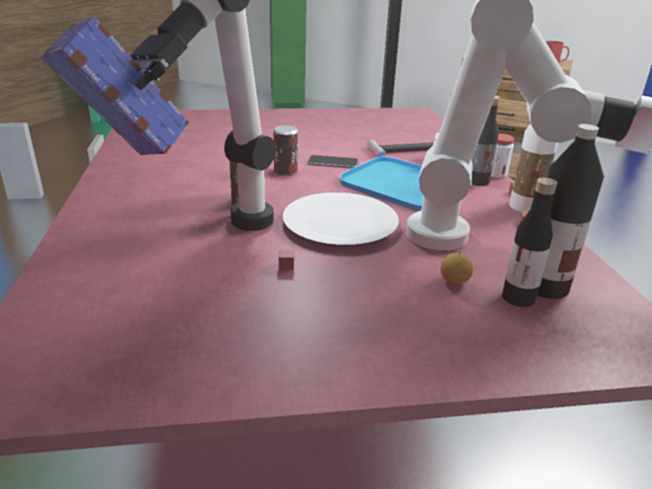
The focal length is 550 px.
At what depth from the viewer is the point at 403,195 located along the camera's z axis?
4.585 ft

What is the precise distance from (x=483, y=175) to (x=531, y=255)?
56.2 centimetres

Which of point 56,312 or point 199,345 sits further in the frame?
point 56,312

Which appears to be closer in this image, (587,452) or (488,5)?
(488,5)

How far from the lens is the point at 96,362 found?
825 millimetres

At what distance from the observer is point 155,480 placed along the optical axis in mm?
1346

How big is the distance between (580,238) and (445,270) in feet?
0.778

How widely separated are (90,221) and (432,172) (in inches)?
29.62

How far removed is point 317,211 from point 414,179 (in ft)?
1.116

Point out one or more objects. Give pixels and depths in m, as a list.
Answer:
- cube [286,260]: 1.059 m
- box [114,87]: 0.817 m
- bottle [571,210]: 0.929 m
- can [285,150]: 1.455 m

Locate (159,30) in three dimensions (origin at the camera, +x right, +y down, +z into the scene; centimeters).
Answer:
(-26.8, -34.5, 88.4)

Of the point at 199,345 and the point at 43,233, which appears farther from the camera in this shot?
the point at 43,233

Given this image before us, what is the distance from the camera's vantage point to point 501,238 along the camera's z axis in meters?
1.219

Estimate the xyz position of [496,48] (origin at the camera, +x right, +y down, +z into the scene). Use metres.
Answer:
(0.296, -0.341, 0.957)

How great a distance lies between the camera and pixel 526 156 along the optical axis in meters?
1.287

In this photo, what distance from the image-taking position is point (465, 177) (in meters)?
1.078

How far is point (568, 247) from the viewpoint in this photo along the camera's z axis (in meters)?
0.963

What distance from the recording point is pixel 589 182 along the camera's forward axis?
90.4 cm
